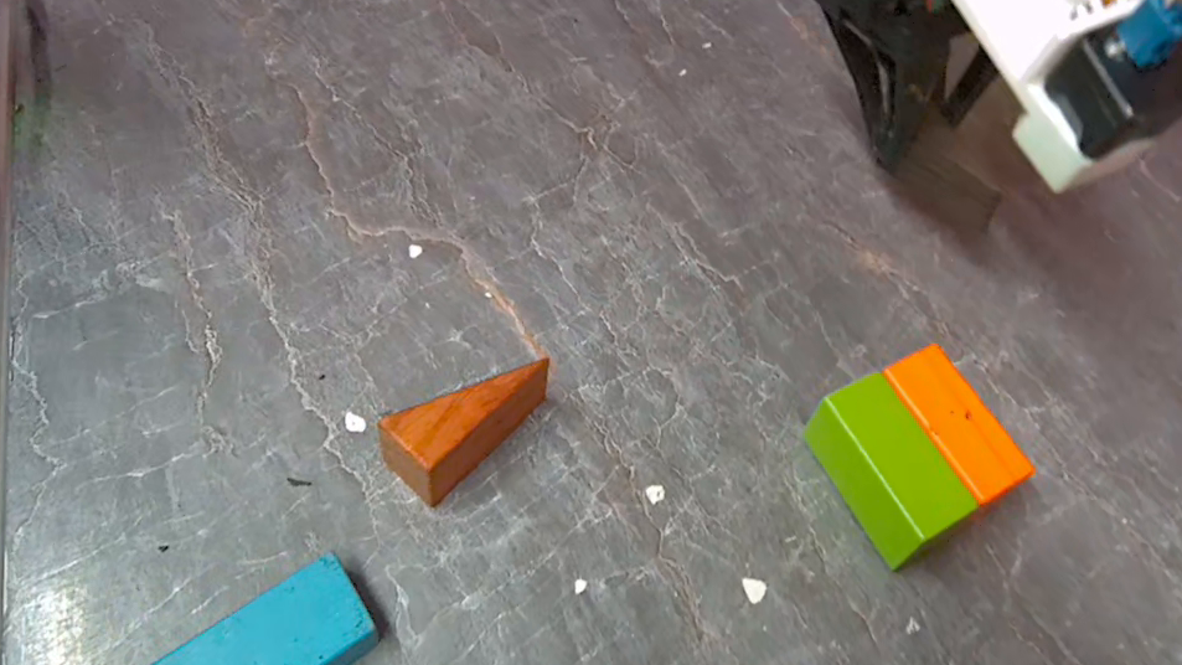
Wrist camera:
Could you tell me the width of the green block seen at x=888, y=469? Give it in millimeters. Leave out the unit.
38
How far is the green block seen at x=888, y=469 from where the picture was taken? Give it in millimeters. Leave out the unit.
307
